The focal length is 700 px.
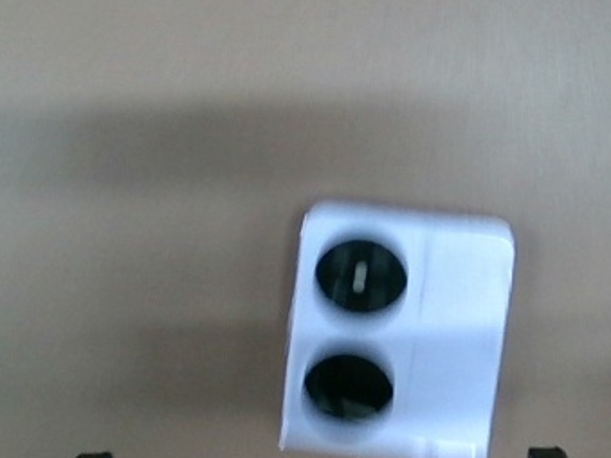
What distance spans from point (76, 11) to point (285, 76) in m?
0.079

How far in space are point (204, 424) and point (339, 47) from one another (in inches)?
5.92

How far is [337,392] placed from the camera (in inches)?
9.85

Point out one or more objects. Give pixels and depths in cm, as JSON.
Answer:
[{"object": "phone", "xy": [395, 336], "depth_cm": 24.6}]

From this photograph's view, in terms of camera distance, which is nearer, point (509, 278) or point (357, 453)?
point (509, 278)

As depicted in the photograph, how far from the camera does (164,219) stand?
264 millimetres

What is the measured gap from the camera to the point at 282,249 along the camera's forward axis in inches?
10.25

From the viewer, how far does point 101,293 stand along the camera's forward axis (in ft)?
0.887

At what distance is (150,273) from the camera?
26.7cm

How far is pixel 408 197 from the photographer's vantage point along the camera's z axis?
0.828 ft

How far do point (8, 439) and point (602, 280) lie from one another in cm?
23.5

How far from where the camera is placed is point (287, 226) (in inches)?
10.20

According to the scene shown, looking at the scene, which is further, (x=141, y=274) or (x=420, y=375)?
(x=141, y=274)

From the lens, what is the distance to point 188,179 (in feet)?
0.855

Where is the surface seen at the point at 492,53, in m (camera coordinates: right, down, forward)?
(0.067, -0.062, 0.241)

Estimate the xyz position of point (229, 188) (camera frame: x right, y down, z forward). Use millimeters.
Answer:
(-27, -15, 259)

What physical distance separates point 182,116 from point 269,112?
3.2 centimetres
